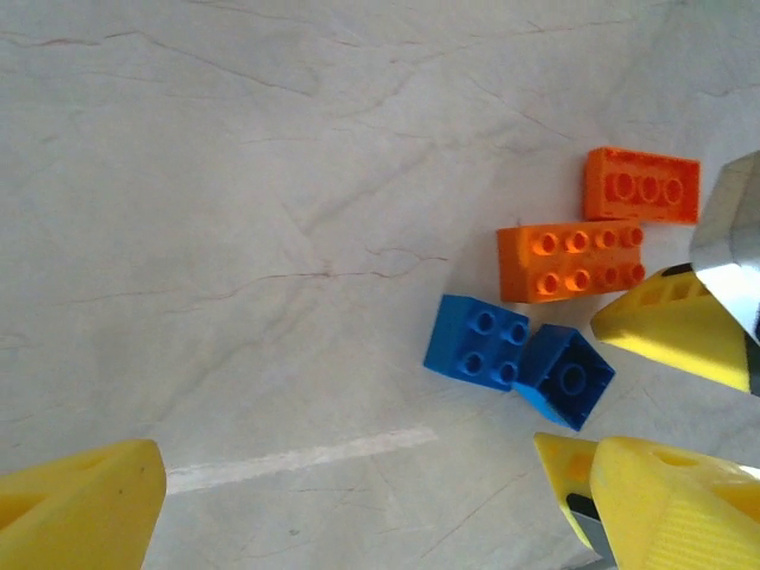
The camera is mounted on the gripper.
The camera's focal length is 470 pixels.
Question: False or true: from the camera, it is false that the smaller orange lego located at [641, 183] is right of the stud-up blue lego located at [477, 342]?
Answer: false

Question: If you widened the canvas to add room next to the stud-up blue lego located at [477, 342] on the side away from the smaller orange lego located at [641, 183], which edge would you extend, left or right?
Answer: left

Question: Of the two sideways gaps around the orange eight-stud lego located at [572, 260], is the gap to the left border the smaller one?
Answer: no

